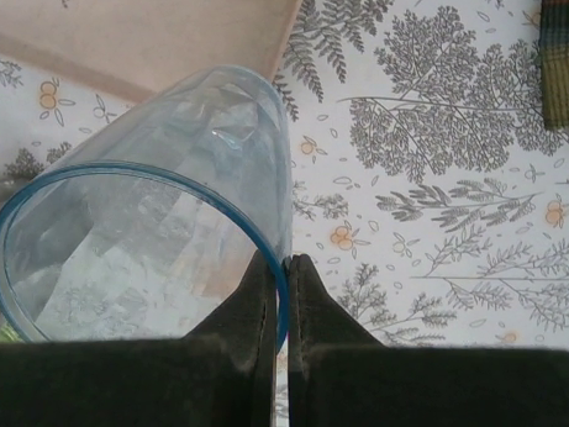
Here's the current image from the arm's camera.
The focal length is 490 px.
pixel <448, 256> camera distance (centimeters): 33.6
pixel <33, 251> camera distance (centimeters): 14.5
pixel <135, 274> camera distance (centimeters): 16.7
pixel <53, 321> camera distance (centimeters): 14.7
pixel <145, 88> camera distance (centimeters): 29.3
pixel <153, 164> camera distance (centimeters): 11.6
